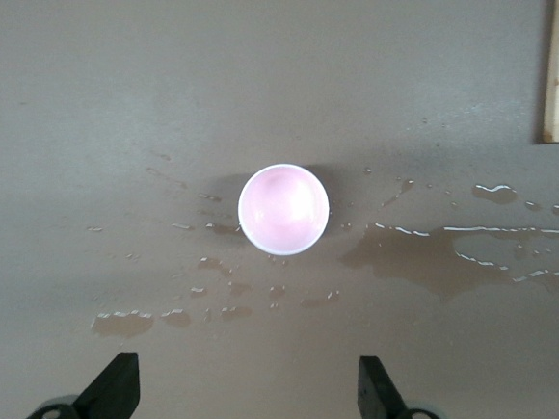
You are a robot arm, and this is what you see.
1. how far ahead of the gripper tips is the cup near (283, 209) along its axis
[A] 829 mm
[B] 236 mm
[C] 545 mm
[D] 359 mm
B
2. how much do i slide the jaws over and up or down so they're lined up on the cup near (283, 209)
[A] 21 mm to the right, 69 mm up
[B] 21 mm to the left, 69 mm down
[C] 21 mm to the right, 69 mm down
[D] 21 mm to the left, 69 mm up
A
